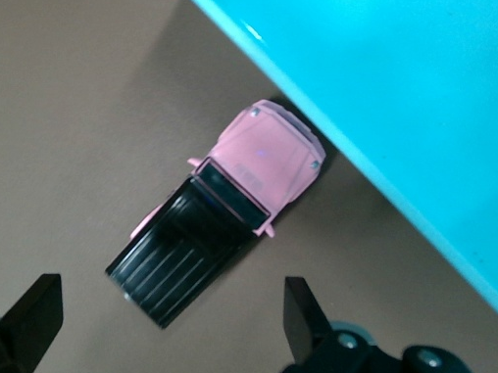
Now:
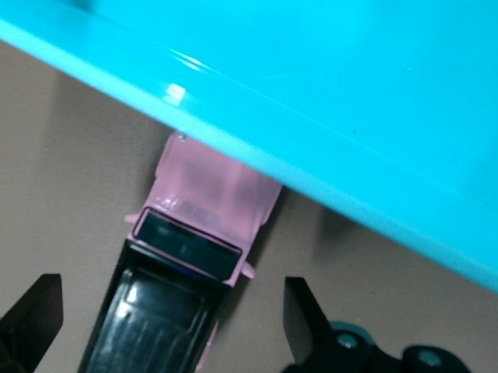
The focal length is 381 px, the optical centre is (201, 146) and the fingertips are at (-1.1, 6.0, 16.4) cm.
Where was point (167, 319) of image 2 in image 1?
[200, 243]
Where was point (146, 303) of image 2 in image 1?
[188, 226]
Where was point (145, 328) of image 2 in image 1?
[181, 244]
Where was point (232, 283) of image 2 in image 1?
[258, 233]
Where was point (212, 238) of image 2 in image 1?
[251, 197]
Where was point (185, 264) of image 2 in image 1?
[228, 208]
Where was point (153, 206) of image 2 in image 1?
[214, 158]
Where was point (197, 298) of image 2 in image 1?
[229, 235]
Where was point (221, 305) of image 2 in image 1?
[241, 249]
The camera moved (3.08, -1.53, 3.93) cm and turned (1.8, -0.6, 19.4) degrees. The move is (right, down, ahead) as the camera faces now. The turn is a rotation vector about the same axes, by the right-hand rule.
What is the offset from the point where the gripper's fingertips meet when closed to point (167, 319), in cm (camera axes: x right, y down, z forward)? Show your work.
Same point in image 1: (200, 243)
Lens distortion: small
Corrected for the turn = (200, 243) rotated by (-1.8, 0.6, -19.4) degrees = (239, 250)
Shift in x = 239 - 167 = 72 px
Pixels from centre = 239 - 201 = 38 px
Depth = (focal length × move right - pixels from centre × move ahead) / shift = (381 × 3.08 - 38 × 3.93) / 72 = (1173.48 - 149.34) / 72 = 1024.14 / 72 = 14.2 cm
Right of the camera = (x - centre x) × depth / focal length = (167 - 201) × 14.2 / 381 = -1.3 cm
Down from the camera = (y - centre y) × depth / focal length = (319 - 146) × 14.2 / 381 = 6.4 cm
From the fingertips = (right, down, depth) - fingertips = (-1.3, 6.4, 14.2) - (-1.1, 6.0, 16.4) = (-0.2, 0.4, -2.2) cm
Would the fingertips close on that exact spot? yes
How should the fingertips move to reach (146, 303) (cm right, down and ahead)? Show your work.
Same point in image 1: (188, 226)
Lens distortion: small
Corrected for the turn = (188, 226) rotated by (-1.8, 0.6, -19.4) degrees = (221, 237)
Shift in x = 221 - 146 = 75 px
Pixels from centre = 221 - 201 = 20 px
Depth = (focal length × move right - pixels from centre × move ahead) / shift = (381 × 3.08 - 20 × 3.93) / 75 = (1173.48 - 78.6) / 75 = 1094.88 / 75 = 14.6 cm
Right of the camera = (x - centre x) × depth / focal length = (146 - 201) × 14.6 / 381 = -2.1 cm
Down from the camera = (y - centre y) × depth / focal length = (303 - 146) × 14.6 / 381 = 6.0 cm
From the fingertips = (right, down, depth) - fingertips = (-2.1, 6.0, 14.6) - (-1.1, 6.0, 16.4) = (-1.0, 0.0, -1.8) cm
Would the fingertips close on that exact spot? yes
